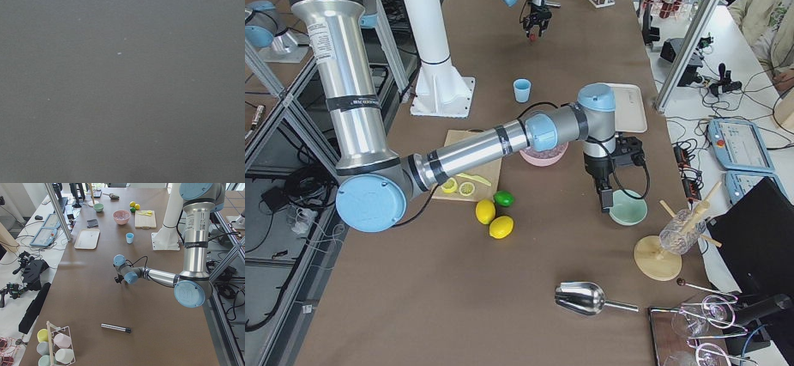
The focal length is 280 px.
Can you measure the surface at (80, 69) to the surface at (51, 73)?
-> 1.6cm
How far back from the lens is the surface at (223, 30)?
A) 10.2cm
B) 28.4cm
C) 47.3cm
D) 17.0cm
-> D
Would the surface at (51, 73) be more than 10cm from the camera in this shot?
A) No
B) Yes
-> B
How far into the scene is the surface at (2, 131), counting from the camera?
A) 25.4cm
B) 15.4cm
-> B
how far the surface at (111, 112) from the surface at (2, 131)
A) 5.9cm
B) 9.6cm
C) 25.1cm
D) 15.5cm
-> A
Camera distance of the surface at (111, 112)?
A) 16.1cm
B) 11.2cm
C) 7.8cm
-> A
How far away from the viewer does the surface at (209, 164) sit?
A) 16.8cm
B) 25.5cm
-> A
